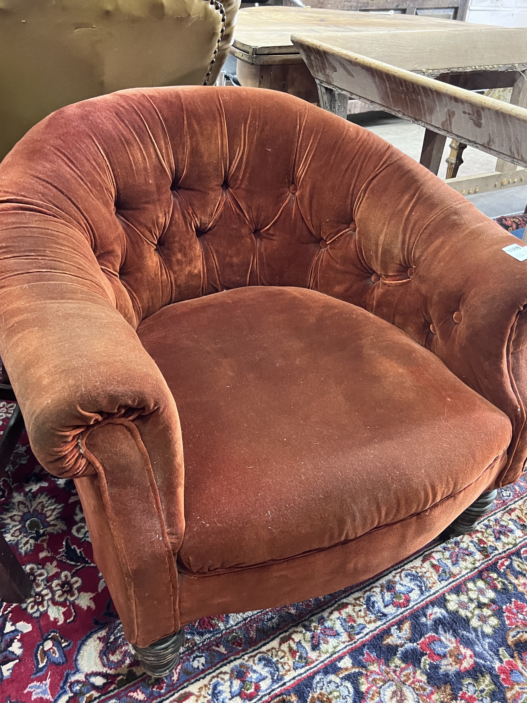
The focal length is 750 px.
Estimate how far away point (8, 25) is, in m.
1.151
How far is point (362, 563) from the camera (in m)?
1.102
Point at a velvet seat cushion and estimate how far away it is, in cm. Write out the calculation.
Pixel: (309, 425)
Opposite edges: (177, 405), (503, 450)
Span in the image = √((503 - 177)² + (450 - 405)²) = 329 px
Actual span ≈ 48.4 cm
Distance = focal length · actual span / span in the image = 750 · 48.4 / 329 = 110.3 cm
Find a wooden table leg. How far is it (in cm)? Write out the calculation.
Pixel: (432, 150)
Opposite edges: (431, 171), (433, 132)
Span in the image = √((433 - 431)² + (171 - 132)²) = 39 px
Actual span ≈ 11.7 cm
Distance = focal length · actual span / span in the image = 750 · 11.7 / 39 = 225.0 cm
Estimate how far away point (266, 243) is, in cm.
138.3
